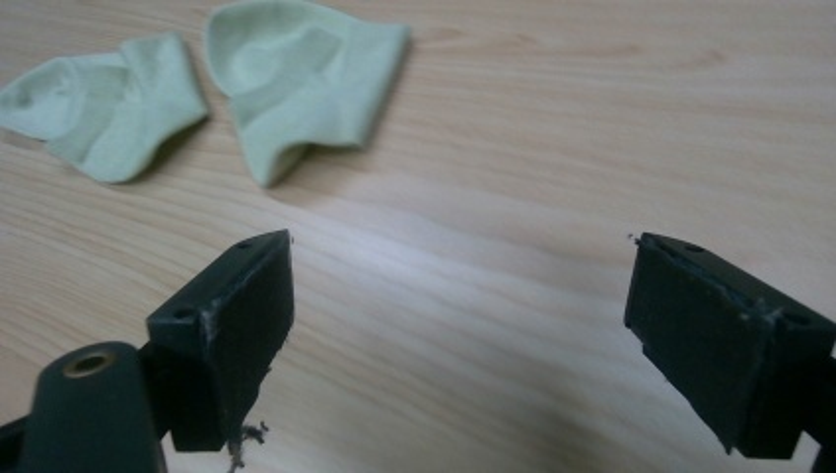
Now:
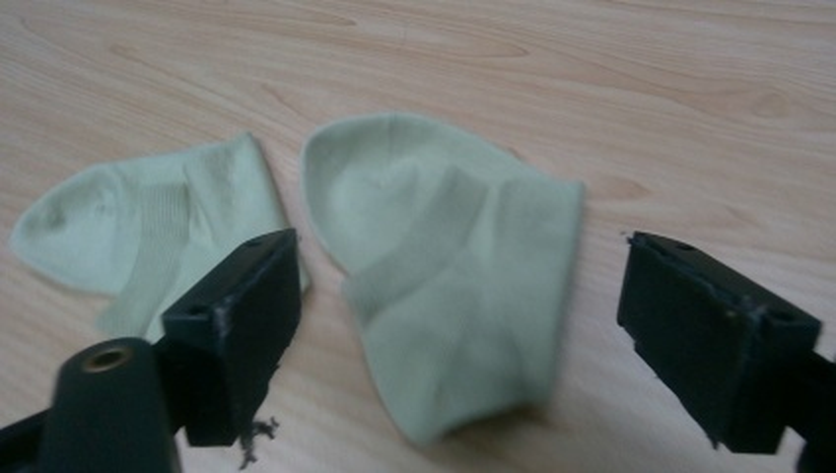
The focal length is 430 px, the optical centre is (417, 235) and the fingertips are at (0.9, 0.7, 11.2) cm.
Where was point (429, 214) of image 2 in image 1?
[296, 57]
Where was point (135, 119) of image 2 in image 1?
[93, 43]
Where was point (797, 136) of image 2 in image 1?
out of view
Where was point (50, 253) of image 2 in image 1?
[18, 119]
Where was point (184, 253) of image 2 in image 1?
[118, 106]
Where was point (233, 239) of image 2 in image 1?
[155, 92]
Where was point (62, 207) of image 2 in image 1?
[29, 91]
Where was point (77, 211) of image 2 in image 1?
[42, 95]
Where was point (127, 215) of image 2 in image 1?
[78, 90]
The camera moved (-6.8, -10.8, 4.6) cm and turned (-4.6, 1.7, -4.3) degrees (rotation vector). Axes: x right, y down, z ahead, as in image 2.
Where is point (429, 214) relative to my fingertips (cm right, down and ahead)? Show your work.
In image 1: (296, 57)
Lens distortion: small
Corrected for the turn = (296, 57) rotated by (4.6, -1.7, 4.3) degrees = (293, 4)
Disparity in y = 4 - 214 = -210 px
Pixels from centre = 4 - 235 = -231 px
Depth = (focal length × move down - pixels from centre × move ahead) / disparity = (430 × (-10.8) - (-231) × 4.6) / (-210) = (-4644 - (-1062.6)) / (-210) = -3581.4 / (-210) = 17.1 cm
Right of the camera = (x - centre x) × depth / focal length = (429 - 417) × 17.1 / 430 = 0.5 cm
Down from the camera = (y - centre y) × depth / focal length = (214 - 235) × 17.1 / 430 = -0.8 cm
From the fingertips = (right, down, depth) - fingertips = (0.5, -0.8, 17.1) - (0.9, 0.7, 11.2) = (-0.4, -1.5, 5.9) cm
Between the fingers? no
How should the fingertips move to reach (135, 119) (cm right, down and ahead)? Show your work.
In image 1: (93, 43)
Lens distortion: small
Corrected for the turn = (93, 43) rotated by (4.6, -1.7, 4.3) degrees = (76, -32)
Disparity in y = -32 - 119 = -151 px
Pixels from centre = -32 - 235 = -267 px
Depth = (focal length × move down - pixels from centre × move ahead) / disparity = (430 × (-10.8) - (-267) × 4.6) / (-151) = (-4644 - (-1228.2)) / (-151) = -3415.8 / (-151) = 22.6 cm
Right of the camera ≈ -15.0 cm
Down from the camera ≈ -6.2 cm
From the fingertips = (right, down, depth) - fingertips = (-15.0, -6.2, 22.6) - (0.9, 0.7, 11.2) = (-15.9, -6.9, 11.4) cm
Between the fingers? no
